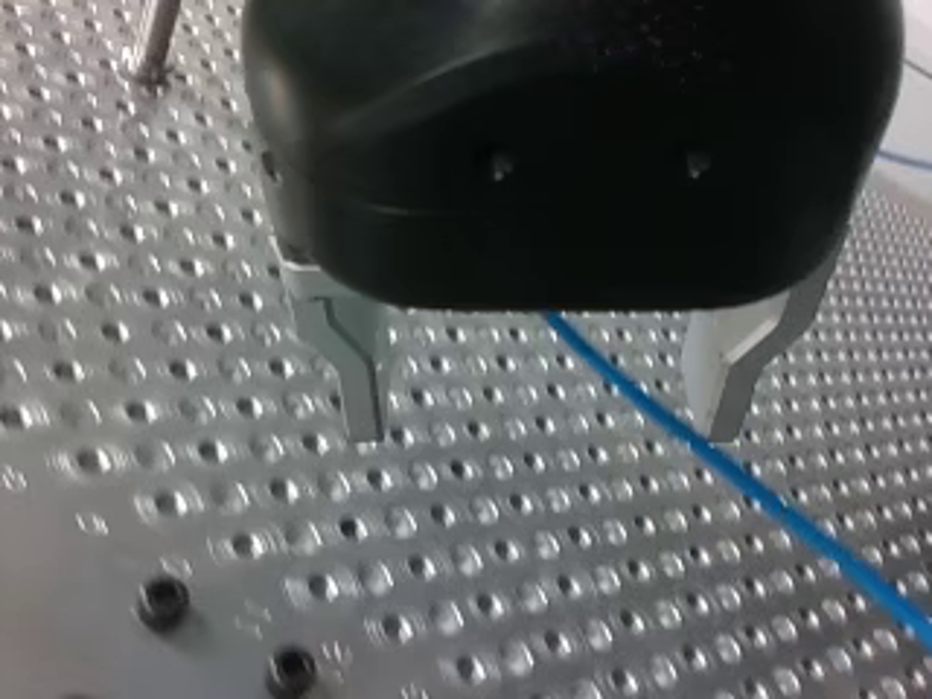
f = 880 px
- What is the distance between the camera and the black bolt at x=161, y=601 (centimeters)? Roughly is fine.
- 19 cm
